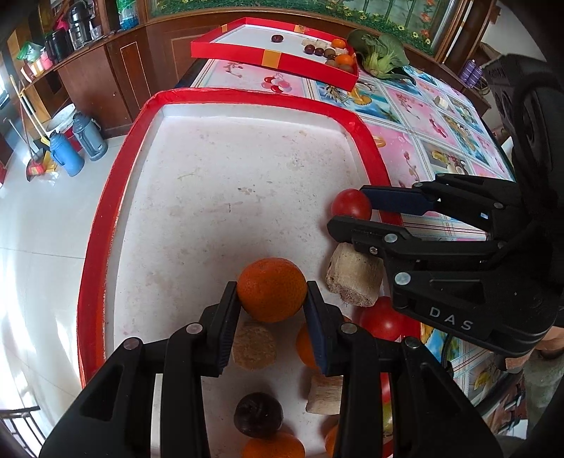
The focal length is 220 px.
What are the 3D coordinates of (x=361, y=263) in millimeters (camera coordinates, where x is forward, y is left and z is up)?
(118, -52, -19)

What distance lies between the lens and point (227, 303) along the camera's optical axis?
94 mm

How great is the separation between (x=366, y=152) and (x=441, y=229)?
115 millimetres

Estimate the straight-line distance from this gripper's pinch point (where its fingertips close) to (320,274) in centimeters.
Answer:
3.5

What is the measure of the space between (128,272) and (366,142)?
22.3 cm

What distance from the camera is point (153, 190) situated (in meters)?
0.144

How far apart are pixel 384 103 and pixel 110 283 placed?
394 mm

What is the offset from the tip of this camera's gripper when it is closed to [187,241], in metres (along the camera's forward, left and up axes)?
(0.004, 0.055, 0.028)

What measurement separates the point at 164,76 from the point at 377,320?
1.498m

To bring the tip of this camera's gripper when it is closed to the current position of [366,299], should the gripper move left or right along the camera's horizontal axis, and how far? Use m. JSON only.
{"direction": "right", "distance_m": 0.055}

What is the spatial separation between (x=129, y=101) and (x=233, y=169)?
1.379 meters

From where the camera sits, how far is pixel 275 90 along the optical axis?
0.233 m

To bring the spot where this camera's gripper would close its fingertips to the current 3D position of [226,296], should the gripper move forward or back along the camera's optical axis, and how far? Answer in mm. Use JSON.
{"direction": "back", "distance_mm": 31}

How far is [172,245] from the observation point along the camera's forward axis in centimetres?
13.1

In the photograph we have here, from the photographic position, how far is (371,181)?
0.171 m

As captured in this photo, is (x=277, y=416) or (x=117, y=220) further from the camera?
(x=117, y=220)

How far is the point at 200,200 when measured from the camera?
0.147 m

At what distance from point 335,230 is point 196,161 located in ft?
0.385

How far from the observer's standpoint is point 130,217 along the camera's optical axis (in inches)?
5.22

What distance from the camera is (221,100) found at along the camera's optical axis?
0.171 metres

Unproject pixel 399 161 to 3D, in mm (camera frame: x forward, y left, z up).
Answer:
(208, -146, 80)

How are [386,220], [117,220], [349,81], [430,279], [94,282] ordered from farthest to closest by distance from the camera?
[349,81] → [386,220] → [117,220] → [94,282] → [430,279]

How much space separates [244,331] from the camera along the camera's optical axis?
0.102m

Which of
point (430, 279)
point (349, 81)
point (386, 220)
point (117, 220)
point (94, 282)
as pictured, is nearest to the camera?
point (430, 279)

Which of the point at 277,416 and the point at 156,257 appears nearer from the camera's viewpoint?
the point at 277,416

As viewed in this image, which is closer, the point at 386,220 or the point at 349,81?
the point at 386,220

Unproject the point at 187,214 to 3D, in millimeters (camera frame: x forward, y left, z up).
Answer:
(141, 58, 12)
